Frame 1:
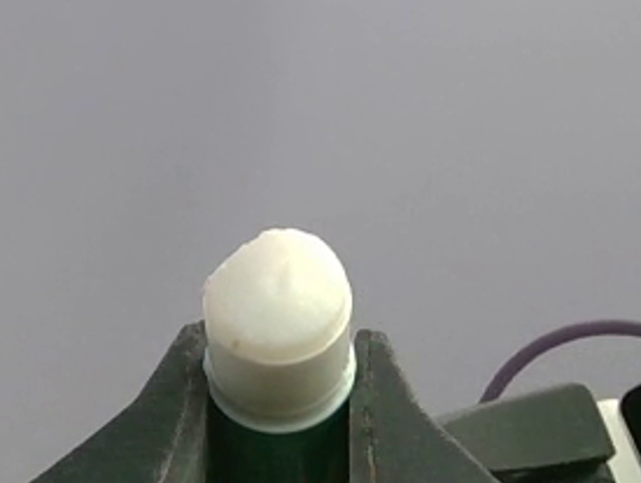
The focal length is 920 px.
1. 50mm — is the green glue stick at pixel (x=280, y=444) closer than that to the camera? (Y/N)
N
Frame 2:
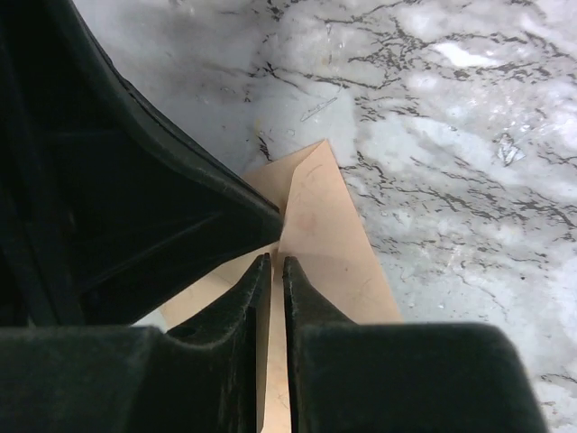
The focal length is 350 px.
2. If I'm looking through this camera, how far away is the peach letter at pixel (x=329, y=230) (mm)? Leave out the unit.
150
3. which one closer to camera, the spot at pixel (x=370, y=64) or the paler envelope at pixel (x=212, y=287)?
spot at pixel (x=370, y=64)
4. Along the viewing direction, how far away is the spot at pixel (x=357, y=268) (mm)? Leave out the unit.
153
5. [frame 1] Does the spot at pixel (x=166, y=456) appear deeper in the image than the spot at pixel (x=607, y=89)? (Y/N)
N
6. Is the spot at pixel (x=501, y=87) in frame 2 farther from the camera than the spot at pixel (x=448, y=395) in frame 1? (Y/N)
N
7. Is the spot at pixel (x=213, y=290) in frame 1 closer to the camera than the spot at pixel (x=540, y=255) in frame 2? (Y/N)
Y
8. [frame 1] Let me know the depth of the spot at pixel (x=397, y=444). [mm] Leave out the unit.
95
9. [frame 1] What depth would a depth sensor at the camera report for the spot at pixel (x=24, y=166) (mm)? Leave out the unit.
711
